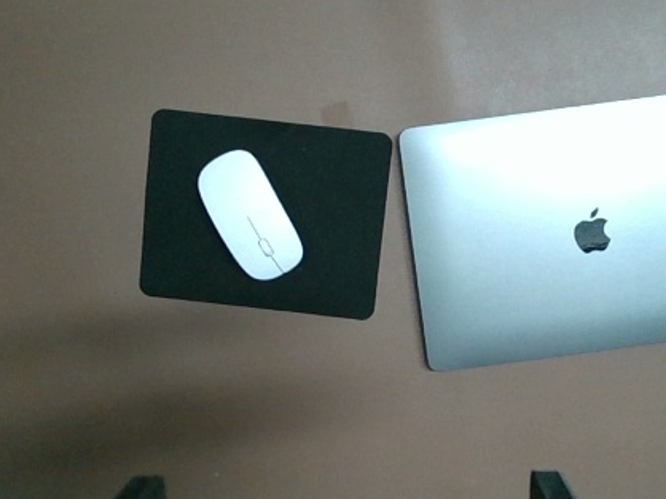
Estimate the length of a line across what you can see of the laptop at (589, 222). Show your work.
Physical size ≈ 20.8 cm
Edges: (575, 108), (606, 348)
Size in the image = √((606 − 575)² + (348 − 108)²) = 242 px
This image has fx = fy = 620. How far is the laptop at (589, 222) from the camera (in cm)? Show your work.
Distance = focal length × physical size ÷ size in the image = 620 × 20.8 ÷ 242 = 53.3 cm
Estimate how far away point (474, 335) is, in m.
0.534
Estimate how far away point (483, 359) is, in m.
0.537
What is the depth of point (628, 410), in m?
0.546
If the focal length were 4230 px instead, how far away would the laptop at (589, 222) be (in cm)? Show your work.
Distance = focal length × physical size ÷ size in the image = 4230 × 20.8 ÷ 242 = 363.6 cm
